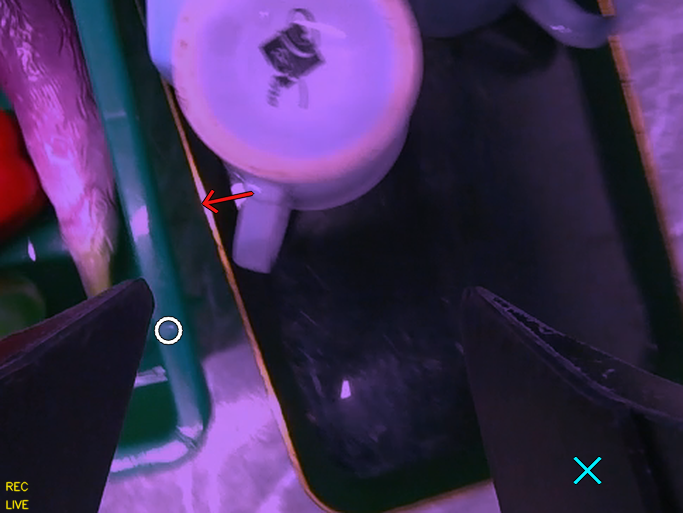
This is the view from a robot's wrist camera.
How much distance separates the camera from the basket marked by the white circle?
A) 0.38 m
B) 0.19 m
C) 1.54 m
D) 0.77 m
B
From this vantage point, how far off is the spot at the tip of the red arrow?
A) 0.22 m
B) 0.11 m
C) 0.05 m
A
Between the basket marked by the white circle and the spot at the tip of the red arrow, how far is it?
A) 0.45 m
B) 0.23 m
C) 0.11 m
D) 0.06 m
D
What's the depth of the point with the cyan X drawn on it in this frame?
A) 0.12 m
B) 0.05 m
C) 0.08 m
C
